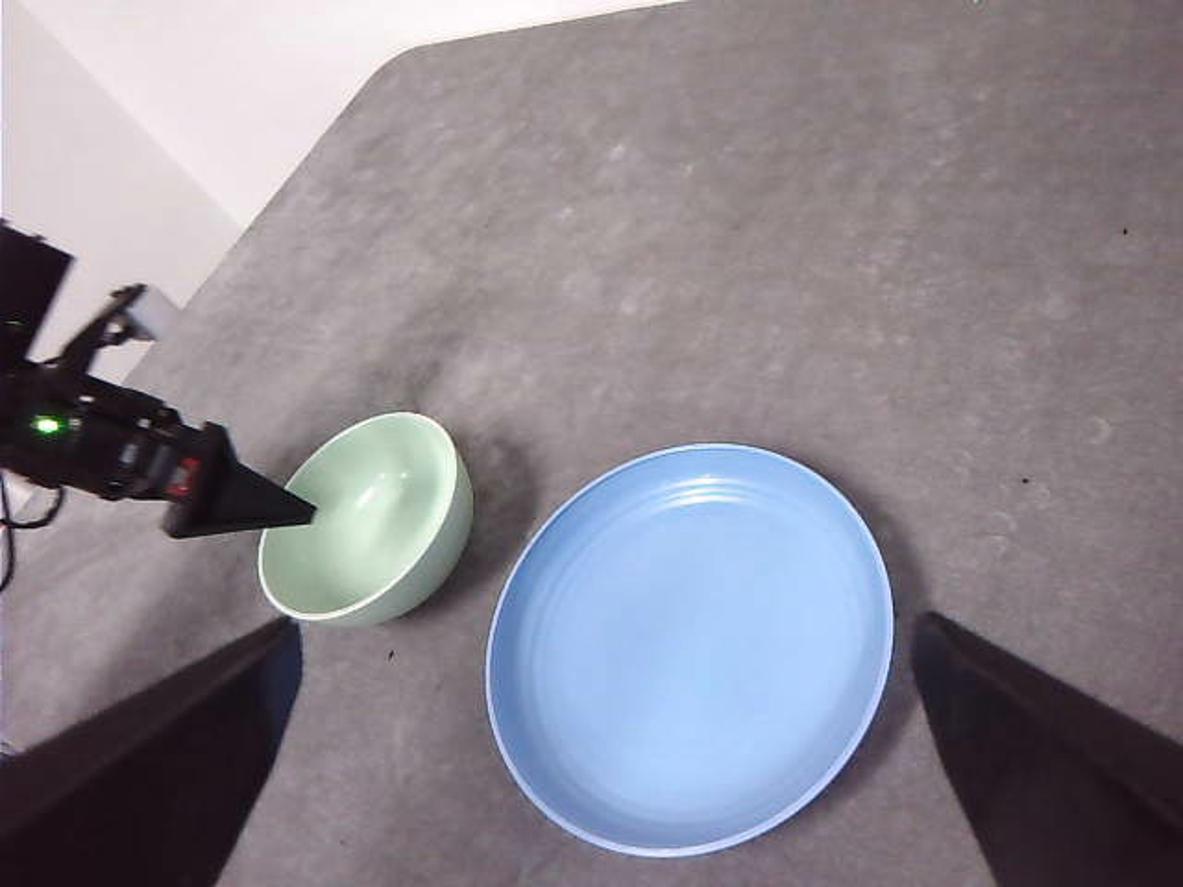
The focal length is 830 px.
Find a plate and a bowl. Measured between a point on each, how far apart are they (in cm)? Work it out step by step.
Plate: pixel (688, 660), depth ≈ 40.0 cm
Bowl: pixel (389, 488), depth ≈ 55.5 cm
Gap in the image plane ≈ 19.8 cm
Depth gap = 55.5 - 40.0 = 15.5 cm
Total distance = √(gap in the image plane² + depth gap²) = √(19.8² + 15.5²) = 25.1 cm
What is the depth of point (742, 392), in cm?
48.9
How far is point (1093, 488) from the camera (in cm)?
37.3
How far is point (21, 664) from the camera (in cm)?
62.9
